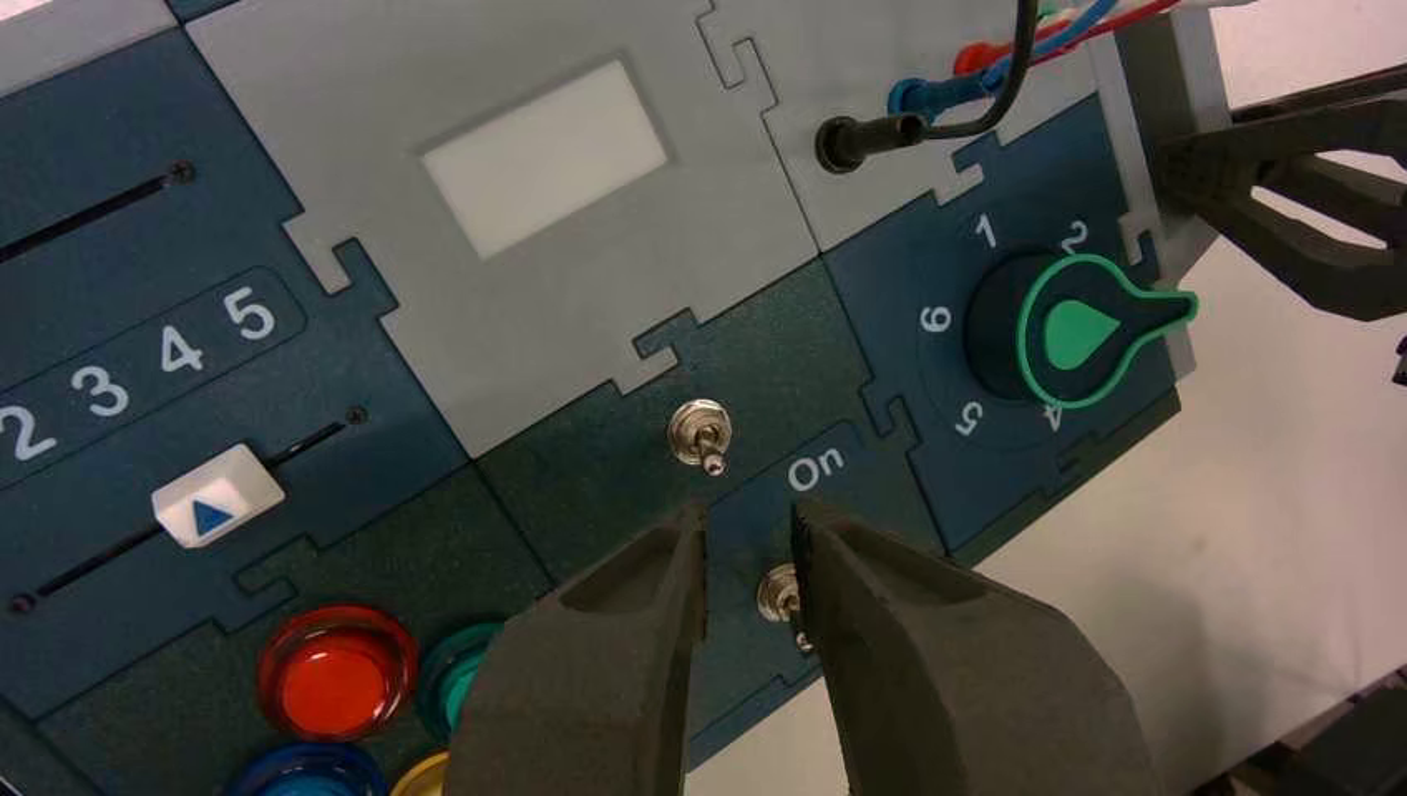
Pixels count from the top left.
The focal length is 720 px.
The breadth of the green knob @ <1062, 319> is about 53 millimetres.
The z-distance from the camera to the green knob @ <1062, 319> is 198 millimetres.
